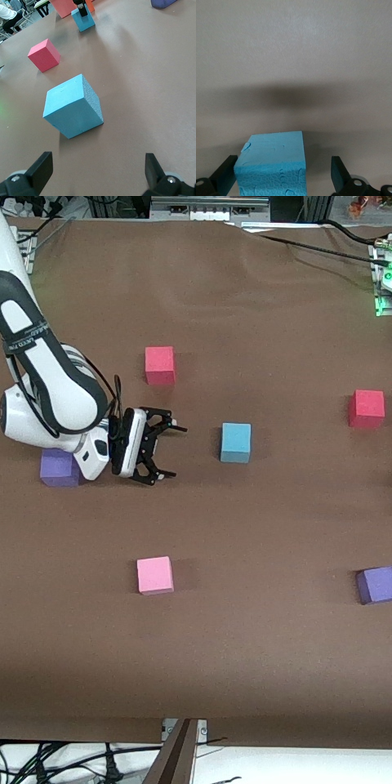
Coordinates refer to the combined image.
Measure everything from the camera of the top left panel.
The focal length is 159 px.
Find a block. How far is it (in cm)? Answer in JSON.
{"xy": [73, 107], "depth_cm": 20.4}
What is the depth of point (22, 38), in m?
0.895
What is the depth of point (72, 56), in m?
0.443
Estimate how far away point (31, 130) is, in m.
0.296
